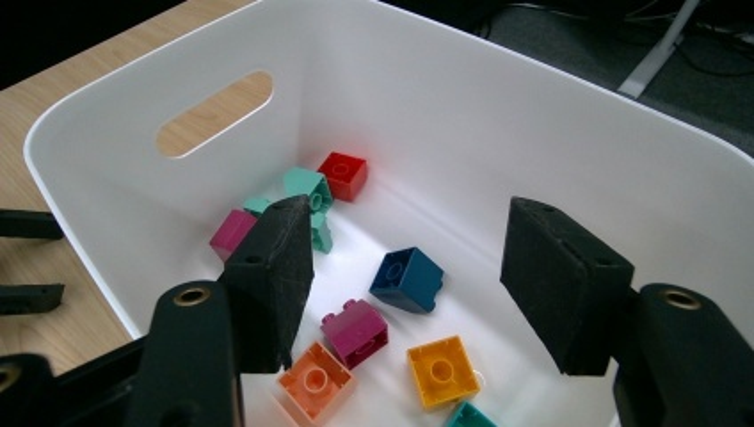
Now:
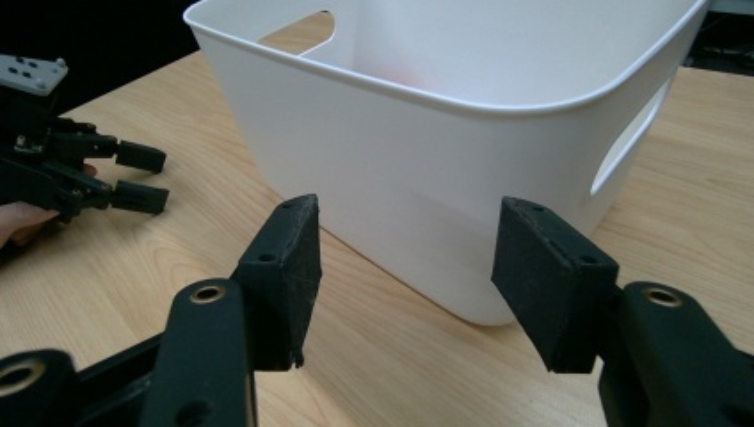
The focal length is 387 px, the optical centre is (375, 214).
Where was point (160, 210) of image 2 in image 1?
[56, 305]
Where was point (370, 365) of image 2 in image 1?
out of view
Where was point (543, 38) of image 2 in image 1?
[533, 167]
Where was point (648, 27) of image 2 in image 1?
[667, 214]
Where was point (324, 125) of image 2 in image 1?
hidden
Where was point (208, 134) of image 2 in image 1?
hidden
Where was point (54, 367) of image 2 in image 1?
on the gripper
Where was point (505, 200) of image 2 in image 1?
on the gripper
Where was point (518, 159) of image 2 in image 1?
out of view
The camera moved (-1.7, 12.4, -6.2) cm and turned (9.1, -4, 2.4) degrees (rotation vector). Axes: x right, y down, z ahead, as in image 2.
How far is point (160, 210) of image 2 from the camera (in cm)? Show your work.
In image 1: (56, 305)
Lens distortion: small
Without the rotation = (56, 305) rotated by (-9.1, 4, -2.4) degrees = (89, 379)
Disparity in y = 379 - 210 = 169 px
Pixels from centre = 379 - 214 = 165 px
Depth = (focal length * move down - pixels from centre * move ahead) / disparity = (387 * 12.4 - 165 * (-6.2)) / 169 = (4798.8 - (-1023)) / 169 = 5821.8 / 169 = 34.4 cm
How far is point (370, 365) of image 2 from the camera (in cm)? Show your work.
In image 1: out of view, so can't triangulate
Depth: about 21.7 cm
